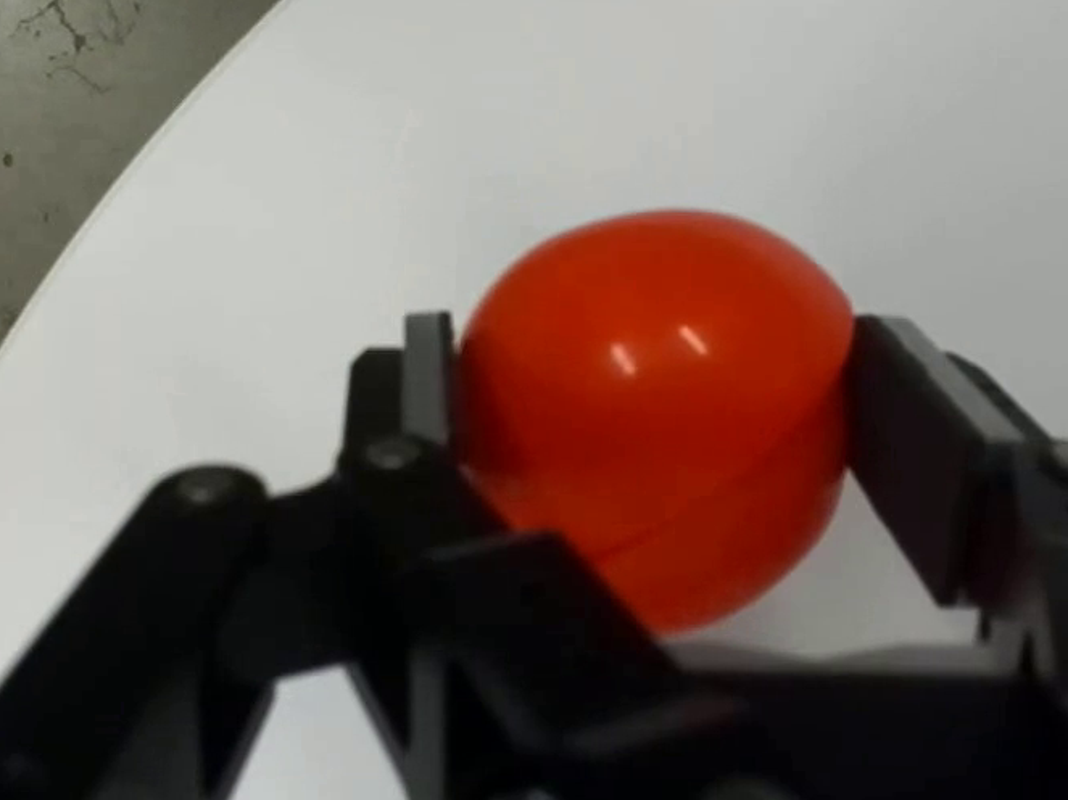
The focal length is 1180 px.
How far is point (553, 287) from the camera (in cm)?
16.0
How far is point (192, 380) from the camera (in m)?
0.276
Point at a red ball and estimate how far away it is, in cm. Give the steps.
Position in the image: (662, 396)
Endpoints: (503, 274), (829, 519)
Apparent size = sqrt((829 - 503)^2 + (519 - 274)^2) = 408 px
Real size ≈ 5.5 cm
Depth = focal length * real size / apparent size = 1180 * 5.5 / 408 = 15.9 cm
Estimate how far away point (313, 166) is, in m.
0.260
